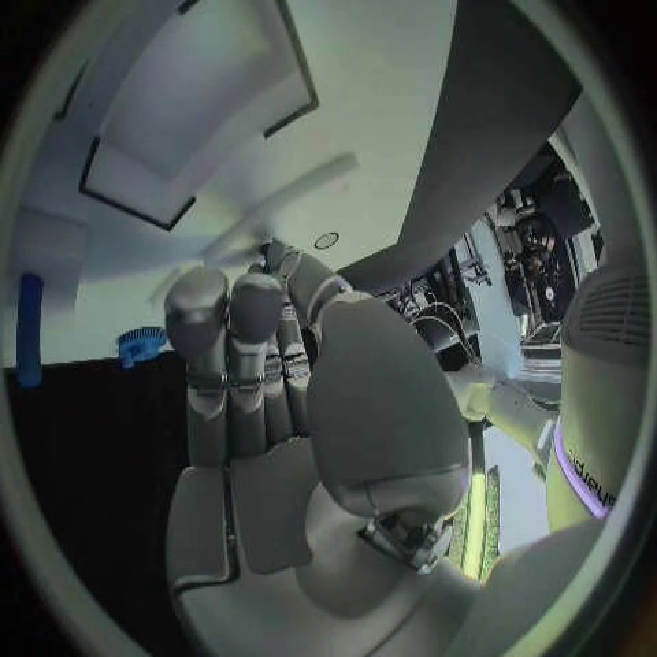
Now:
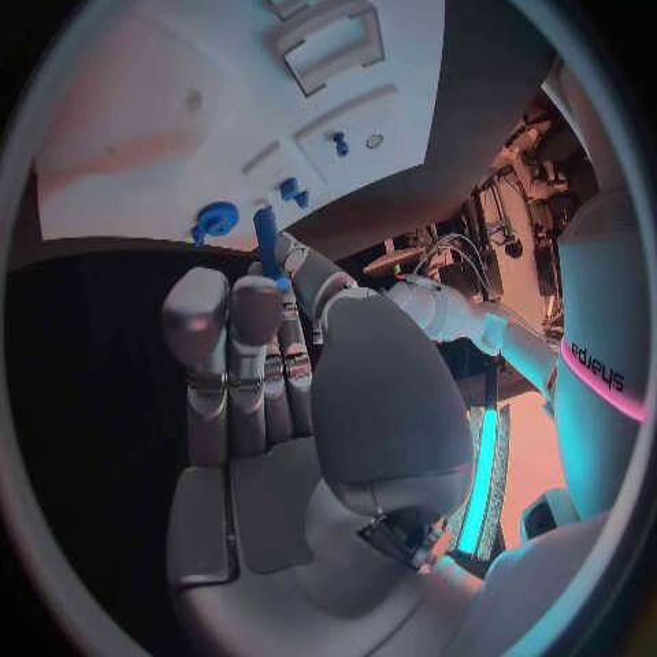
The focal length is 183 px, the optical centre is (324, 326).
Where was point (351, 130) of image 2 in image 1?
[285, 238]
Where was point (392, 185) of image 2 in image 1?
[358, 268]
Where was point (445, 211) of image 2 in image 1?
[420, 269]
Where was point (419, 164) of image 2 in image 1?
[390, 246]
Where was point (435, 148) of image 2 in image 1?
[413, 224]
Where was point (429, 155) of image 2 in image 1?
[404, 232]
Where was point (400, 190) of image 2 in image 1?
[368, 269]
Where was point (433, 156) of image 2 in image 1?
[409, 232]
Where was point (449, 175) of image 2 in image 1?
[426, 243]
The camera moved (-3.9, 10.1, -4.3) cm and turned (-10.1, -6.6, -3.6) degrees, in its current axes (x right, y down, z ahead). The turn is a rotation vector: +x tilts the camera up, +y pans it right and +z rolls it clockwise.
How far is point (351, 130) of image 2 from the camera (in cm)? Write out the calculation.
In image 1: (285, 238)
Lens distortion: too large to triangulate
Depth by eye ≈ 15.8 cm
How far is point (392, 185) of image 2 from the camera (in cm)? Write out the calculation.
In image 1: (358, 268)
Lens distortion: too large to triangulate
Depth by eye ≈ 30.1 cm
